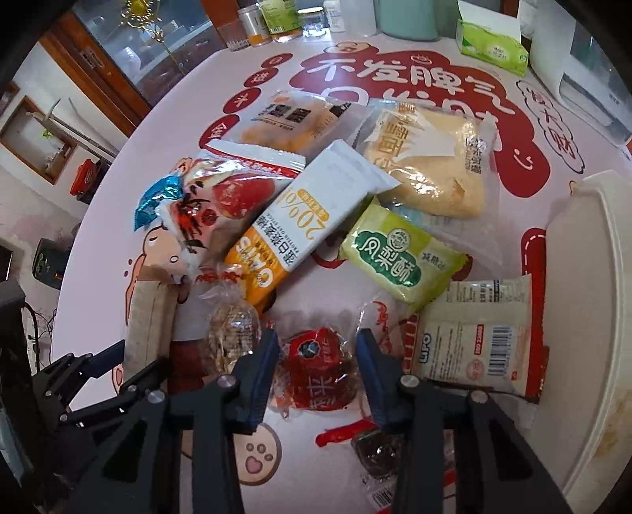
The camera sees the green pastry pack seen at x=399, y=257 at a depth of 0.129m.
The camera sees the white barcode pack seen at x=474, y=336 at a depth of 0.105m.
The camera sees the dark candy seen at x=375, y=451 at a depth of 0.107m.
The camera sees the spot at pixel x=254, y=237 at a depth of 0.150m.
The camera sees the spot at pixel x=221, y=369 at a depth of 0.132m.
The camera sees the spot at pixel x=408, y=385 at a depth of 0.073m.
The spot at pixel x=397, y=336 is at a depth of 0.140m.
